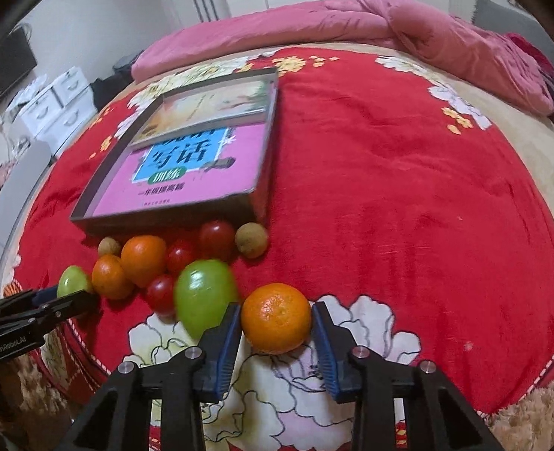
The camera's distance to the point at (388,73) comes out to 11.5 in.
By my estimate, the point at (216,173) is 8.4 in from the camera.
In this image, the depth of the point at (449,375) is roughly 3.4 in.
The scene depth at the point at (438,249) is 5.3 in.
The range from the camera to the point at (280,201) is 7.0 in.
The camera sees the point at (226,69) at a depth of 16.1 in.
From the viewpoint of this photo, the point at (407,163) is 7.3 in away.
